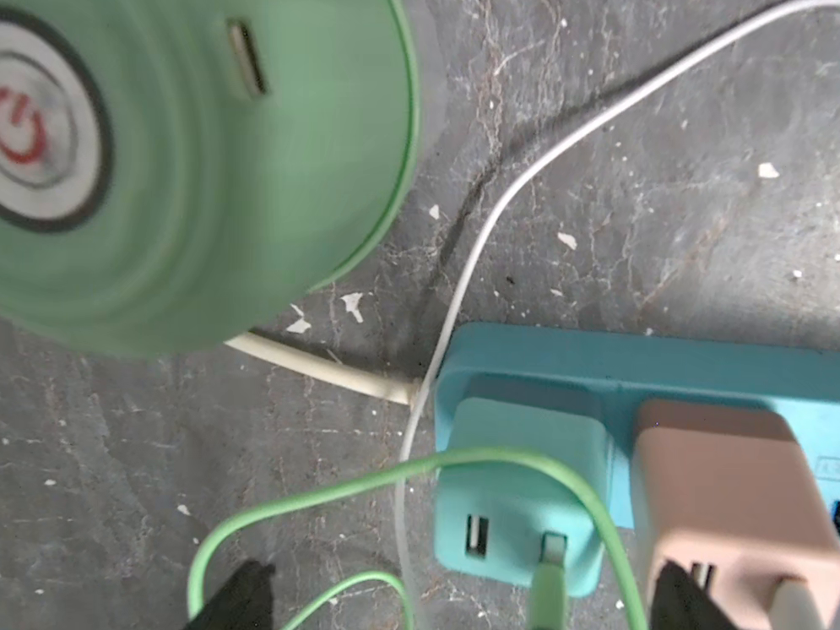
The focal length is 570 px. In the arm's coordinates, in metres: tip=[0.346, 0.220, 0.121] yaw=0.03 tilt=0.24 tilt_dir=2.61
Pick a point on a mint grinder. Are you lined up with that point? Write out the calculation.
Mint grinder: at (127, 82)
Going straight down, the gripper lands at: (518, 393)
Error right in the picture ≈ -0.045 m
Error up in the picture ≈ 0.075 m
Picture right, in the arm's axes = (cos(yaw), sin(yaw)) = (cos(0.03), sin(0.03)) = (1.000, 0.030)
Picture up, in the arm's axes = (-sin(yaw), cos(yaw)) = (-0.030, 1.000)
Move = error right × picture right + error up × picture up = -0.045 × (1.000, 0.030) + 0.075 × (-0.030, 1.000) = (-0.047, 0.074) m
Target = tip + move = (0.346, 0.220) + (-0.047, 0.074) = (0.299, 0.294) m
Distance to move = √((-0.047)² + 0.074²) = 0.088 m
Lined up (within 0.02 m)? 0.088 ≥ 0.02, so no
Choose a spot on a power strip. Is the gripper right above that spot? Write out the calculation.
Power strip: at (696, 372)
Going straight down, the gripper lands at: (518, 393)
Error right in the picture ≈ 0.050 m
Error up in the picture ≈ -0.004 m
Picture right, in the arm's axes = (cos(yaw), sin(yaw)) = (cos(0.03), sin(0.03)) = (1.000, 0.030)
Picture up, in the arm's axes = (-sin(yaw), cos(yaw)) = (-0.030, 1.000)
Move = error right × picture right + error up × picture up = 0.050 × (1.000, 0.030) + (-0.004) × (-0.030, 1.000) = (0.050, -0.003) m
Target = tip + move = (0.346, 0.220) + (0.050, -0.003) = (0.396, 0.217) m
Distance to move = √(0.050² + (-0.003)²) = 0.050 m
Lined up (within 0.02 m)? 0.050 ≥ 0.02, so no
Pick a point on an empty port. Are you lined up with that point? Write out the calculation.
Empty port: at (247, 60)
Going straight down, the gripper lands at: (518, 393)
Error right in the picture ≈ -0.029 m
Error up in the picture ≈ 0.078 m
Picture right, in the arm's axes = (cos(yaw), sin(yaw)) = (cos(0.03), sin(0.03)) = (1.000, 0.030)
Picture up, in the arm's axes = (-sin(yaw), cos(yaw)) = (-0.030, 1.000)
Move = error right × picture right + error up × picture up = -0.029 × (1.000, 0.030) + 0.078 × (-0.030, 1.000) = (-0.031, 0.077) m
Target = tip + move = (0.346, 0.220) + (-0.031, 0.077) = (0.315, 0.297) m
Distance to move = √((-0.031)² + 0.077²) = 0.083 m
Lined up (within 0.02 m)? 0.083 ≥ 0.02, so no
